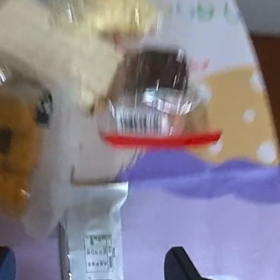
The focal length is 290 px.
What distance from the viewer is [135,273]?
0.186 metres

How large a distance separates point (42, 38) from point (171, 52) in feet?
0.317

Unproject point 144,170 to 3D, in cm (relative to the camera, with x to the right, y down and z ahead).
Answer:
(0.3, 2.2, 20.6)

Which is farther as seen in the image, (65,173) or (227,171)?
(227,171)

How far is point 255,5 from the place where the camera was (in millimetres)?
897

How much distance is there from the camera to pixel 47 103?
17.1 centimetres

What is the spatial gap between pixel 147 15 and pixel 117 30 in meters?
0.028

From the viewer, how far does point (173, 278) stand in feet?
0.330

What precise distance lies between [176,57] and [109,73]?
5.3 cm

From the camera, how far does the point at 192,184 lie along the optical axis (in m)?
0.207

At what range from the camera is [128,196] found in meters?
0.200

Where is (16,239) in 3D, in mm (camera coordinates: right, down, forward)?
(-87, 70, 183)

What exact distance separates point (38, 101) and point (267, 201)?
0.602ft

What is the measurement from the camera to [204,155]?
0.703 feet

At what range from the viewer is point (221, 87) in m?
0.232

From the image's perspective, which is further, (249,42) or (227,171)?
(249,42)

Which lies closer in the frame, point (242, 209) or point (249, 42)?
point (242, 209)
